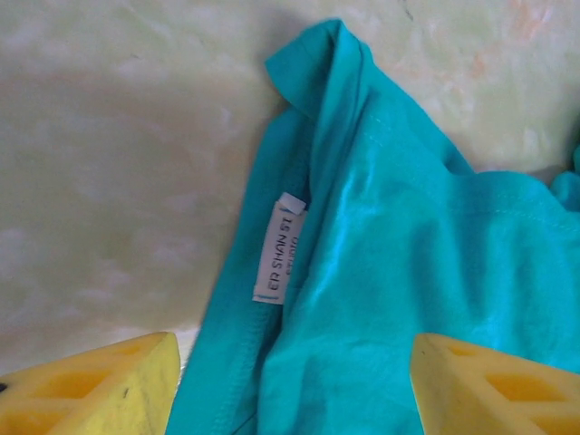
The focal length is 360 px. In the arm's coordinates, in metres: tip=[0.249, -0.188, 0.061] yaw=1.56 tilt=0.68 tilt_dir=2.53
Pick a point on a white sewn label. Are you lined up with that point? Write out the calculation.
White sewn label: at (279, 249)
Where the gripper would land if lowered vertically: (246, 299)
Offset right in the image ≈ 0.013 m
Offset up in the image ≈ 0.019 m
Image right, in the arm's axes = (cos(yaw), sin(yaw)) = (cos(1.56), sin(1.56)) = (0.011, 1.000)
Image up, in the arm's axes = (-sin(yaw), cos(yaw)) = (-1.000, 0.011)
Move = offset right × image right + offset up × image up = 0.013 × (0.011, 1.000) + 0.019 × (-1.000, 0.011) = (-0.019, 0.013) m
Goal = tip + move = (0.249, -0.188) + (-0.019, 0.013) = (0.230, -0.175) m
Distance to move = √((-0.019)² + 0.013²) = 0.023 m
Lined up (within 0.02 m)? 0.023 ≥ 0.02, so no
